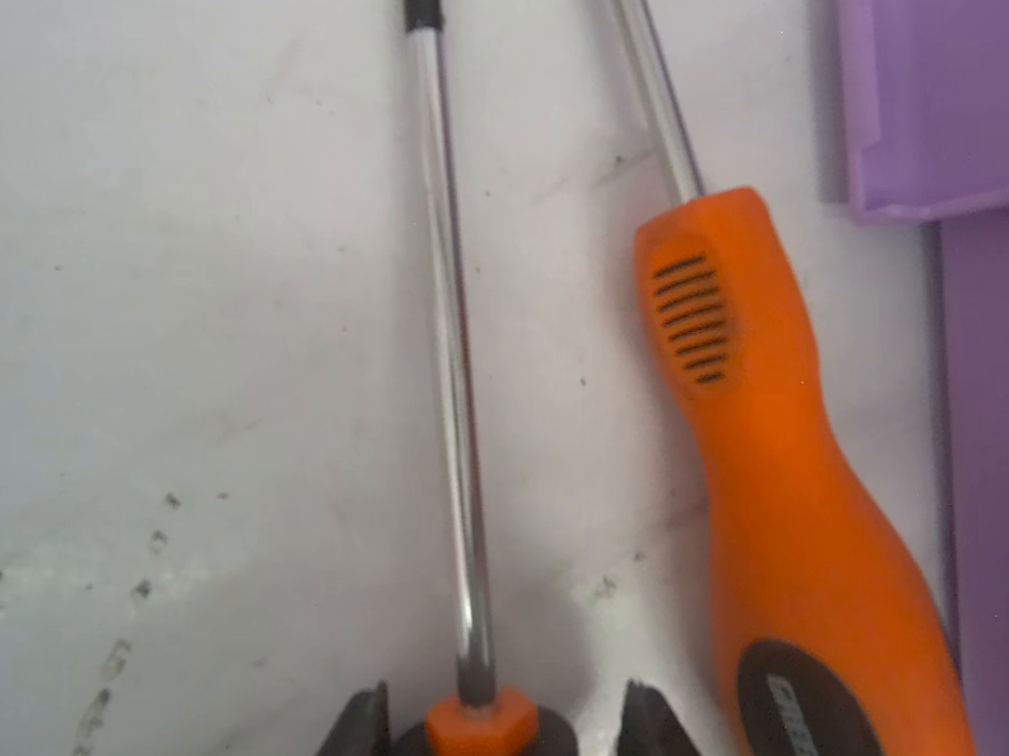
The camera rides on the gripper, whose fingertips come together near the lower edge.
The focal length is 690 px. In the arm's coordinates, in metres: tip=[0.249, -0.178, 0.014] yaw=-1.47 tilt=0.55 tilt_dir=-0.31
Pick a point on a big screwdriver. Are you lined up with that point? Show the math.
Big screwdriver: at (838, 678)
Going straight down, the gripper lands at: (505, 738)
Gap right in the image ~ 0.038 m
Gap up in the image ~ 0.010 m
Image right, in the arm's axes = (cos(yaw), sin(yaw)) = (cos(-1.47), sin(-1.47)) = (0.101, -0.995)
Image up, in the arm's axes = (-sin(yaw), cos(yaw)) = (0.995, 0.101)
Move = gap right * image right + gap up * image up = 0.038 * (0.101, -0.995) + 0.010 * (0.995, 0.101) = (0.014, -0.037) m
Target = tip + move = (0.249, -0.178) + (0.014, -0.037) = (0.263, -0.215) m
Distance to move = sqrt(0.014**2 + (-0.037)**2) = 0.040 m
Lined up (within 0.02 m)? 0.040 >= 0.02, so no
